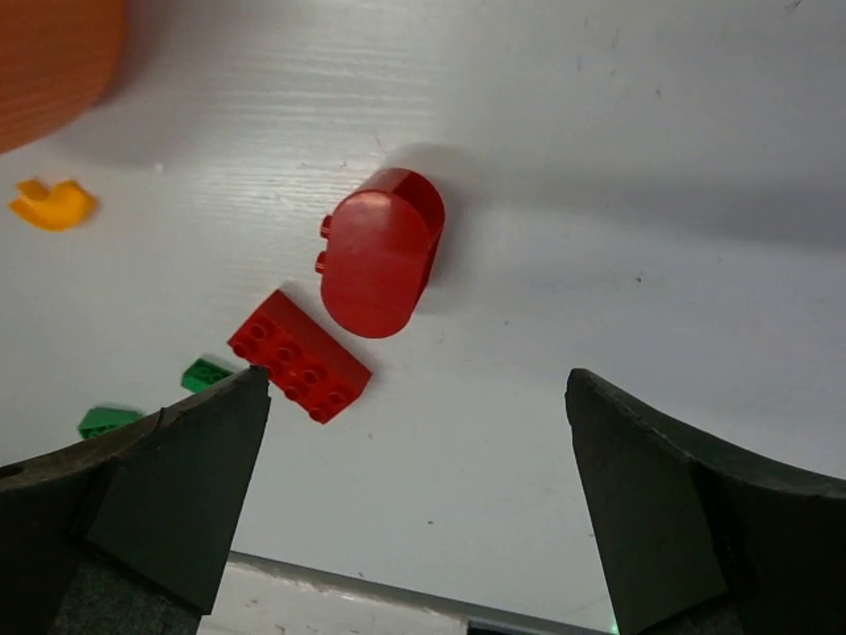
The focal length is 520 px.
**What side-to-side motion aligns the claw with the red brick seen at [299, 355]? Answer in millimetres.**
About 58 mm left, I think.

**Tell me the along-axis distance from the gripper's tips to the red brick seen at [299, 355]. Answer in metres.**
Approx. 0.060 m.

